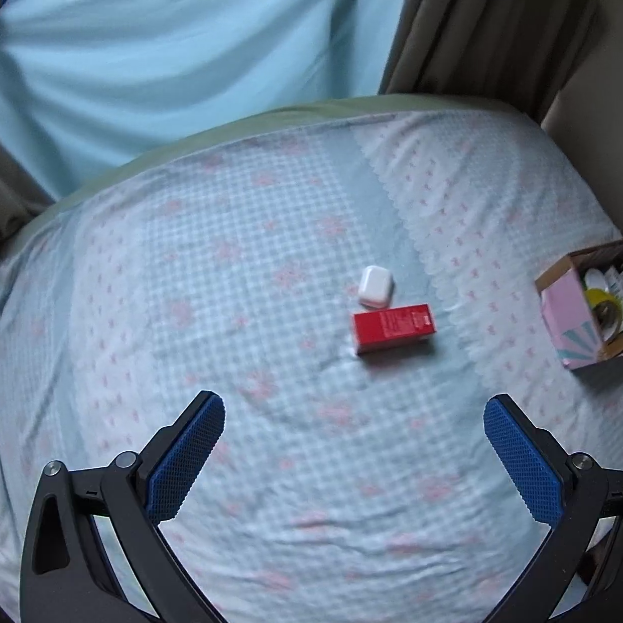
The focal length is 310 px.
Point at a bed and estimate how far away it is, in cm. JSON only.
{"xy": [264, 251], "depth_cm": 43.8}
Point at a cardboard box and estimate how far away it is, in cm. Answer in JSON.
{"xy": [563, 306], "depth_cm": 40.4}
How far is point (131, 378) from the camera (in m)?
0.347
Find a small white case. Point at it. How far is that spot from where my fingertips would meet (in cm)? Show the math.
Where the fingertips would meet: pixel (354, 389), depth ≈ 13.1 cm
Small white case: pixel (374, 285), depth ≈ 42.3 cm
Forward = object depth - fingertip depth = 42.3 - 13.1 = 29.2 cm
Right of the fingertips ≈ 2.7 cm
Down from the fingertips ≈ -6.7 cm
Total distance = √(forward² + right² + down²) = √(29.2² + 2.7² + (-6.7)²) = 30.1 cm
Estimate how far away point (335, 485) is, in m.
0.332
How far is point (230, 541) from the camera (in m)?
0.285
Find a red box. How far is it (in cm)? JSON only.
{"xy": [393, 325], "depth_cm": 37.9}
